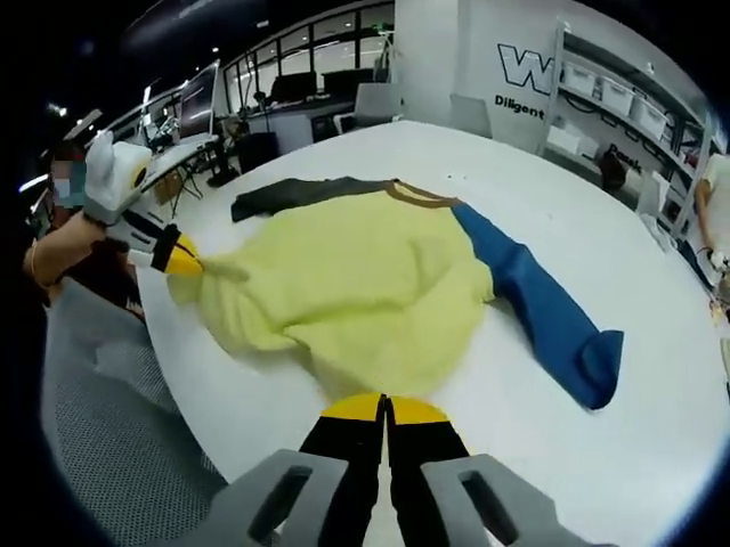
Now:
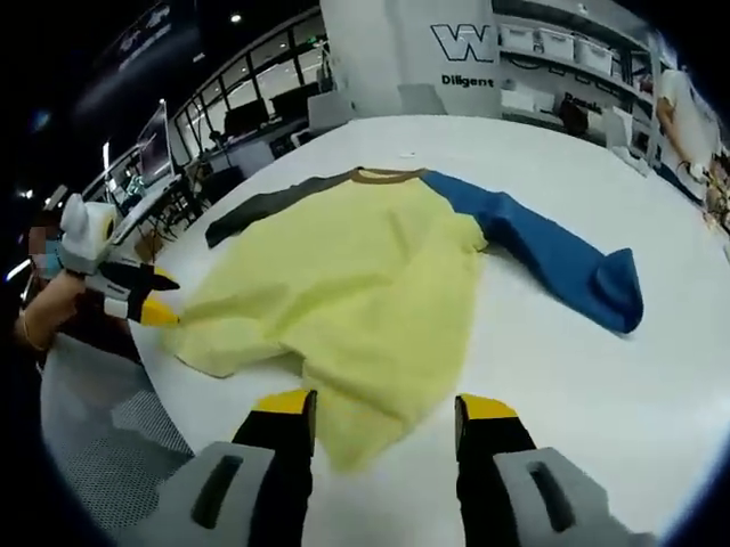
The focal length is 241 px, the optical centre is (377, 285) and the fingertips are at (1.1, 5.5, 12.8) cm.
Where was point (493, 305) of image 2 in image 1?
[483, 357]
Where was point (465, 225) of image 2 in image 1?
[480, 272]
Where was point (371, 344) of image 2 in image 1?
[370, 366]
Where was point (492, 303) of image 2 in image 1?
[483, 355]
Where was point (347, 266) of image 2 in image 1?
[364, 284]
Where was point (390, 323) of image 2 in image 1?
[392, 351]
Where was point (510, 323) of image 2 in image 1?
[493, 376]
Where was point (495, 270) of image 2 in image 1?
[495, 324]
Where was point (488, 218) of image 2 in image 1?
[502, 271]
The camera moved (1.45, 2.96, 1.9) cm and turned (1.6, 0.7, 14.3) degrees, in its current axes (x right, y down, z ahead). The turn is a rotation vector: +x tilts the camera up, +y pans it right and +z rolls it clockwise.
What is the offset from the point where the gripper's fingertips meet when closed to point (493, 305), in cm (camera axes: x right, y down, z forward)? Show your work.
Same point in image 1: (483, 357)
Lens distortion: too large to triangulate
Depth ≈ 18.3 cm
Right of the camera ≈ 9.5 cm
Down from the camera ≈ 1.7 cm
Offset = (right, down, depth) - fingertips = (9.5, 1.7, 18.3) - (1.1, 5.5, 12.8) = (8.4, -3.8, 5.5) cm
Is that point where the fingertips would close? no
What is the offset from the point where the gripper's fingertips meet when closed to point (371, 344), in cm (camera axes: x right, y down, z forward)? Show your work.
Same point in image 1: (370, 366)
Lens distortion: too large to triangulate
Depth ≈ 17.8 cm
Right of the camera ≈ -0.5 cm
Down from the camera ≈ 4.5 cm
Offset = (right, down, depth) - fingertips = (-0.5, 4.5, 17.8) - (1.1, 5.5, 12.8) = (-1.6, -1.0, 5.0) cm
Is that point where the fingertips would close? no
